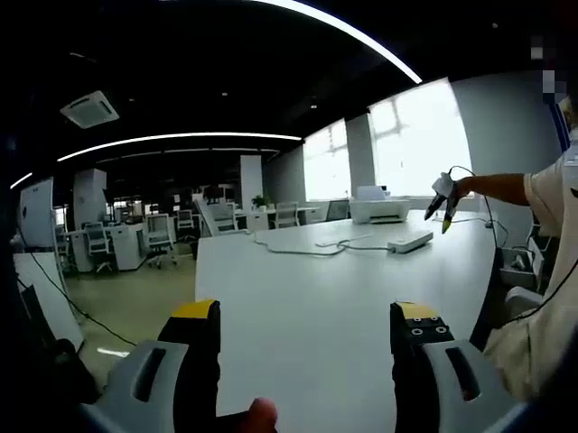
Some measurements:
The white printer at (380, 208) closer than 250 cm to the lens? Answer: yep
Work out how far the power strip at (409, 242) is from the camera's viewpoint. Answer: 53.8 cm
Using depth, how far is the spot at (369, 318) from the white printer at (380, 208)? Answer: 112.2 cm
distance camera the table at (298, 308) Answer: 29.9 cm
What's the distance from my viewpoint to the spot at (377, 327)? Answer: 21.9 cm
